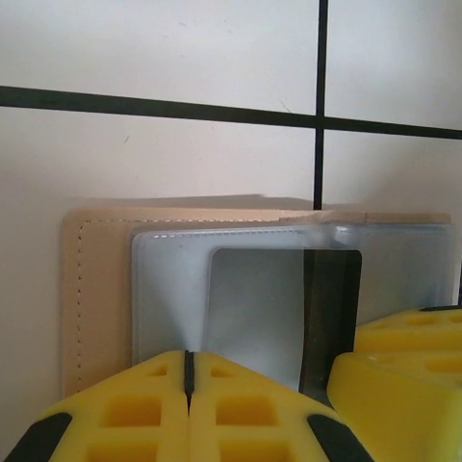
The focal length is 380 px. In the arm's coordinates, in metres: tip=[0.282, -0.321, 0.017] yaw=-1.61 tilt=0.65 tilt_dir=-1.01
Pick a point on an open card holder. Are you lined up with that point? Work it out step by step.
Open card holder: at (104, 290)
Spot straight below the gripper: (171, 358)
Offset right in the picture ≈ -0.019 m
Offset up in the picture ≈ 0.021 m
Picture right, in the arm's axes = (cos(yaw), sin(yaw)) = (cos(-1.61), sin(-1.61)) = (-0.039, -0.999)
Picture up, in the arm's axes = (-sin(yaw), cos(yaw)) = (0.999, -0.039)
Move = offset right × picture right + offset up × picture up = -0.019 × (-0.039, -0.999) + 0.021 × (0.999, -0.039) = (0.022, 0.018) m
Target = tip + move = (0.282, -0.321) + (0.022, 0.018) = (0.304, -0.303) m
Length of the move = √(0.022² + 0.018²) = 0.028 m
Lined up (within 0.02 m)? 0.028 ≥ 0.02, so no
